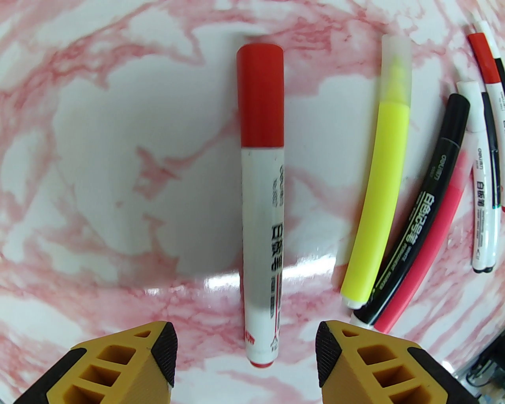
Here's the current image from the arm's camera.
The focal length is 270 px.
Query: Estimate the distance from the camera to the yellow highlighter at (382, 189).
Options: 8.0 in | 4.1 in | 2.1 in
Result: 4.1 in
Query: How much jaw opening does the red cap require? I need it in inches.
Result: 0.6 in
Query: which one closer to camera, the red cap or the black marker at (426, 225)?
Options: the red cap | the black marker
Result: the red cap
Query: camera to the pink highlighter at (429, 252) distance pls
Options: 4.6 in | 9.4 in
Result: 4.6 in
